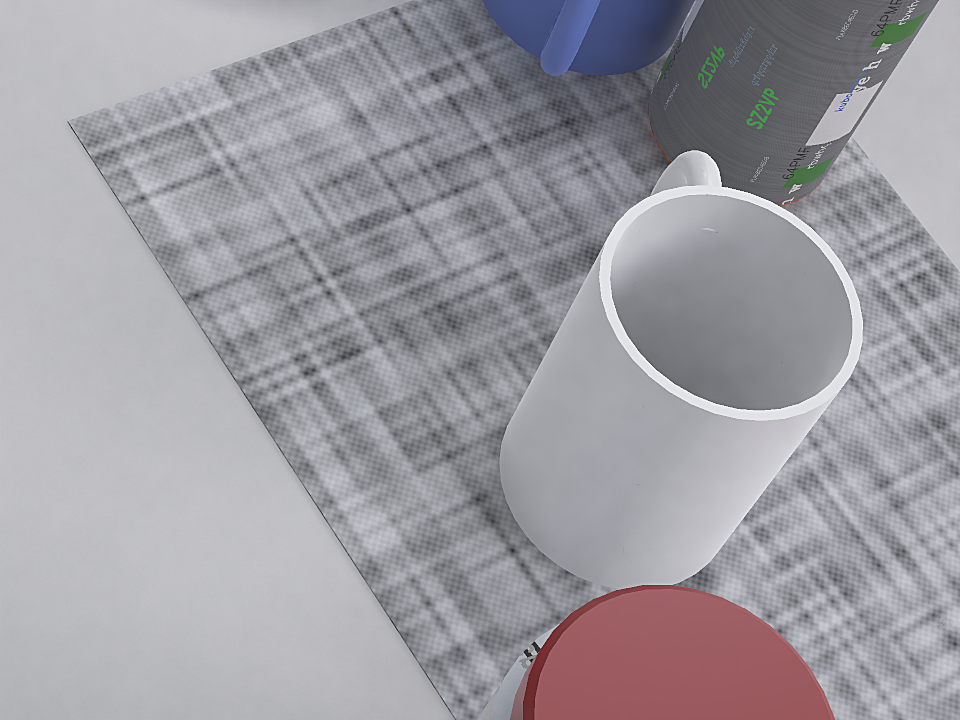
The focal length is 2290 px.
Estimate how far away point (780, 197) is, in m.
0.758
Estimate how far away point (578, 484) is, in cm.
64.2
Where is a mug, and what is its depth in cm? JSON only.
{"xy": [718, 334], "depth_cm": 67.9}
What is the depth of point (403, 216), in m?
0.726
